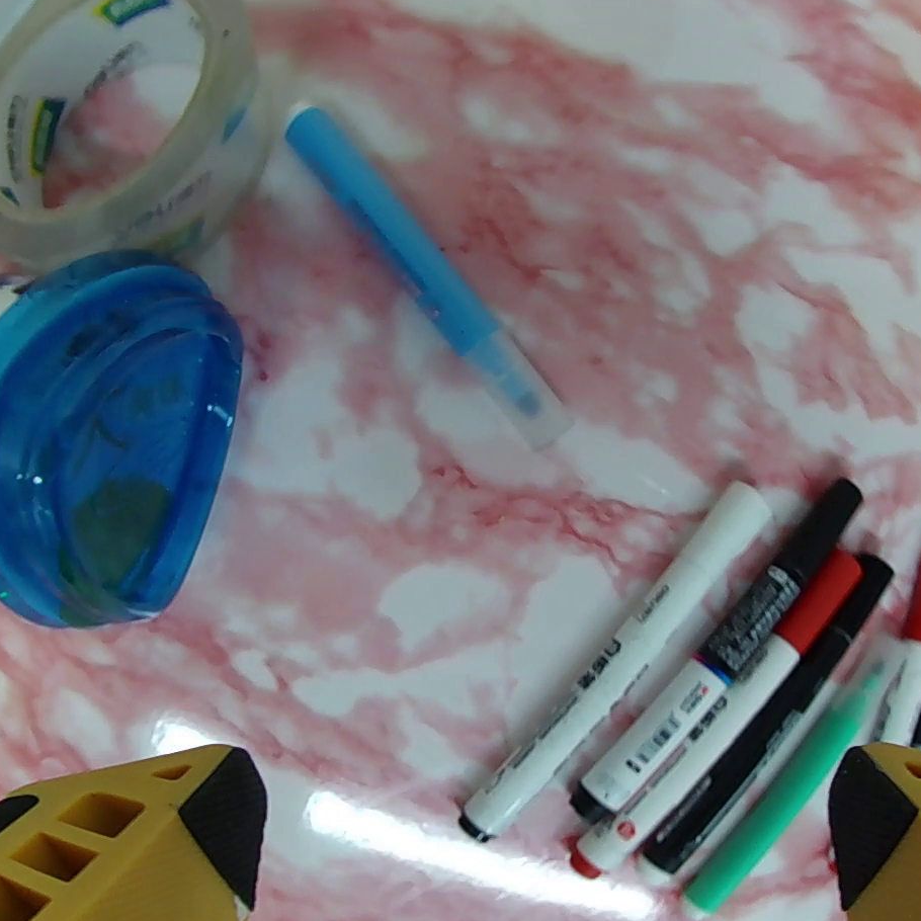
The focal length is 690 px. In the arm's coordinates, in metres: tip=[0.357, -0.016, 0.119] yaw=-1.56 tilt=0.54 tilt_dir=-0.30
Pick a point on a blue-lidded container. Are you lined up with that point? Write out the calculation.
Blue-lidded container: pixel (88, 441)
Spot straight below the gripper: (442, 622)
Offset right in the picture ~ -0.085 m
Offset up in the picture ~ 0.050 m
Picture right, in the arm's axes = (cos(yaw), sin(yaw)) = (cos(-1.56), sin(-1.56)) = (0.011, -1.000)
Picture up, in the arm's axes = (-sin(yaw), cos(yaw)) = (1.000, 0.011)
Move = offset right * picture right + offset up * picture up = -0.085 * (0.011, -1.000) + 0.050 * (1.000, 0.011) = (0.049, 0.086) m
Target = tip + move = (0.357, -0.016) + (0.049, 0.086) = (0.406, 0.070) m
Distance to move = sqrt(0.049**2 + 0.086**2) = 0.099 m
Lined up (within 0.02 m)? 0.099 >= 0.02, so no
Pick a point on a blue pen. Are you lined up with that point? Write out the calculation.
Blue pen: pixel (421, 269)
Spot straight below the gripper: (442, 622)
Offset right in the picture ~ -0.009 m
Offset up in the picture ~ 0.103 m
Picture right, in the arm's axes = (cos(yaw), sin(yaw)) = (cos(-1.56), sin(-1.56)) = (0.011, -1.000)
Picture up, in the arm's axes = (-sin(yaw), cos(yaw)) = (1.000, 0.011)
Move = offset right * picture right + offset up * picture up = -0.009 * (0.011, -1.000) + 0.103 * (1.000, 0.011) = (0.103, 0.010) m
Target = tip + move = (0.357, -0.016) + (0.103, 0.010) = (0.460, -0.006) m
Distance to move = sqrt(0.103**2 + 0.010**2) = 0.103 m
Lined up (within 0.02 m)? 0.103 >= 0.02, so no
